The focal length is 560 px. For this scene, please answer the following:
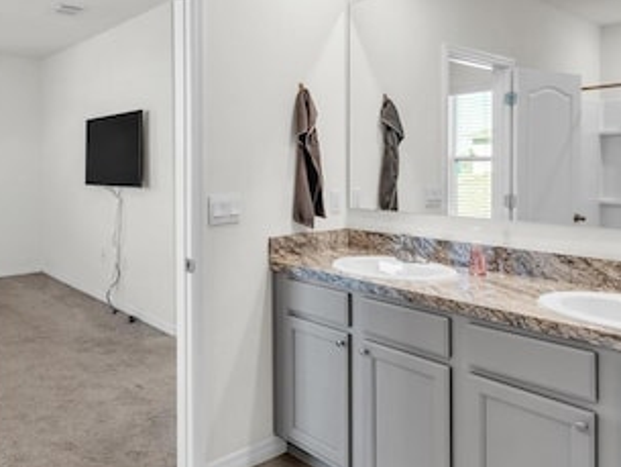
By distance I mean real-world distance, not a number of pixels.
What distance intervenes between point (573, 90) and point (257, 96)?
48.6 inches

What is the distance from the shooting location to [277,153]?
2.59m

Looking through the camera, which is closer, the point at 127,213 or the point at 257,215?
the point at 257,215

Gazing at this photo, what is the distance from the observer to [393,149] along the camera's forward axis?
9.07 ft

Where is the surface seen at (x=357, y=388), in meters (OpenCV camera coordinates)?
(0.16, 0.60, 2.35)

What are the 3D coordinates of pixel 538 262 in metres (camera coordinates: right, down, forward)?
(0.86, 0.09, 2.38)

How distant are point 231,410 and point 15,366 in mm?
1942

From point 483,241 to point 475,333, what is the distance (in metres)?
0.66

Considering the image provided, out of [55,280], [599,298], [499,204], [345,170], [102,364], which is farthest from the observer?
[55,280]

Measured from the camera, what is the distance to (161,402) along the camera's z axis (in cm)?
324

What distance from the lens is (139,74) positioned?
461 centimetres

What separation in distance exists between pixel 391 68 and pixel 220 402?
173cm

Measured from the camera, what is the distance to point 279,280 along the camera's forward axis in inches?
103

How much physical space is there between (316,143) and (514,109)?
33.5 inches

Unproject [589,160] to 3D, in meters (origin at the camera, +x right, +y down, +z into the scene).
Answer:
(1.00, -0.29, 2.25)

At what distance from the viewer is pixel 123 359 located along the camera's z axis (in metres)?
3.87

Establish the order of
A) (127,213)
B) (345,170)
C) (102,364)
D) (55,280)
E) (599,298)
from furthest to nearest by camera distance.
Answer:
(55,280), (127,213), (102,364), (345,170), (599,298)

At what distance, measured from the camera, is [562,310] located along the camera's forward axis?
1.93 meters

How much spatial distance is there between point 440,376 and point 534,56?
1.28 m

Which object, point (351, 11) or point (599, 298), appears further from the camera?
point (351, 11)

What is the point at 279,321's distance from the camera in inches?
104

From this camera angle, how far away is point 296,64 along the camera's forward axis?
2.62 metres

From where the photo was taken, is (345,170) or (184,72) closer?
(184,72)
